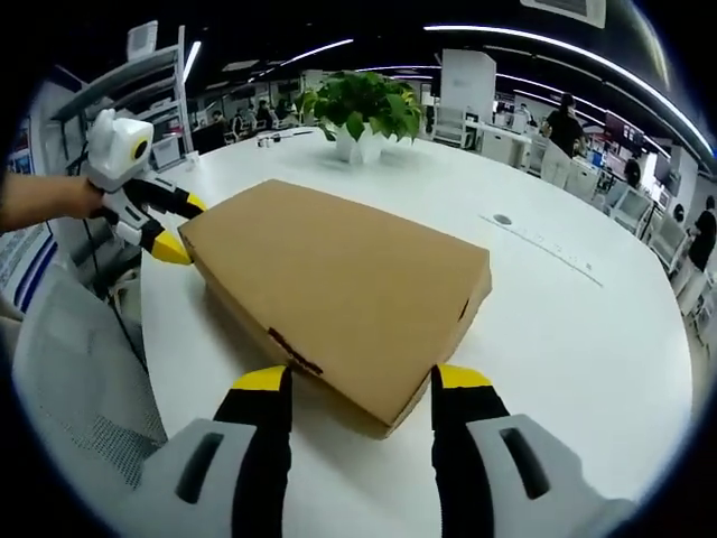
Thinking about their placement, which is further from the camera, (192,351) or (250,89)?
(250,89)

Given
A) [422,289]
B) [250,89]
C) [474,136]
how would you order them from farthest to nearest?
1. [250,89]
2. [474,136]
3. [422,289]

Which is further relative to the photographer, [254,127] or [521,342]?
[254,127]

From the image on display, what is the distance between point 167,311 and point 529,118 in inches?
252.11

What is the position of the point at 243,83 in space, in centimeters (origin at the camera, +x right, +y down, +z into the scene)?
(-305.4, -479.6, 429.1)

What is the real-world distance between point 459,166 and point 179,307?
814 mm

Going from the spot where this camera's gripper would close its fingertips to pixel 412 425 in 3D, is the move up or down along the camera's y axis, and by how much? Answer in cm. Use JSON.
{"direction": "down", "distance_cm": 7.2}

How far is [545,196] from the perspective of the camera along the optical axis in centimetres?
53.7

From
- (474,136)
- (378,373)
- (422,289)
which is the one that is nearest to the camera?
(378,373)

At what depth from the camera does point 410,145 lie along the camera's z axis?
90.5 centimetres

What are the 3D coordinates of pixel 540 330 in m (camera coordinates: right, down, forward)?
(0.213, 0.076, 0.210)

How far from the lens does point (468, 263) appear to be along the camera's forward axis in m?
0.156

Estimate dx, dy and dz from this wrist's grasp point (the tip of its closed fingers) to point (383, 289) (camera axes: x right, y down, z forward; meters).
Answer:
(0.003, -0.041, 0.011)

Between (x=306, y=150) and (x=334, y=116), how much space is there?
1.132ft

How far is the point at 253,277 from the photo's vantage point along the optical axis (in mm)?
148

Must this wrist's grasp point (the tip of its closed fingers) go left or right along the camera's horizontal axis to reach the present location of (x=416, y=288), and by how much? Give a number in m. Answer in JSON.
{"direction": "right", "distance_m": 0.023}

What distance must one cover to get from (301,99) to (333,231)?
0.603 meters

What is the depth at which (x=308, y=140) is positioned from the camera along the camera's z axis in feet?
3.386

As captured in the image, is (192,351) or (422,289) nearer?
(422,289)

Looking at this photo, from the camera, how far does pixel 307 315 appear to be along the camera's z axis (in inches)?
4.95

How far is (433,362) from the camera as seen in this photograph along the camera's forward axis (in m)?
0.103

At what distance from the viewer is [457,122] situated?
2.577 metres

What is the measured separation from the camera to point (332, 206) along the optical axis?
21.4 centimetres

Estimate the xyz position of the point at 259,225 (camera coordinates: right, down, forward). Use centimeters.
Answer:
(-8.9, -3.5, 19.5)

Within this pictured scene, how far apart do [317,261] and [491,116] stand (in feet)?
18.987

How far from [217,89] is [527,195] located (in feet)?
22.934

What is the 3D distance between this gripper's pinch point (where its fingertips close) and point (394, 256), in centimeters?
7.1
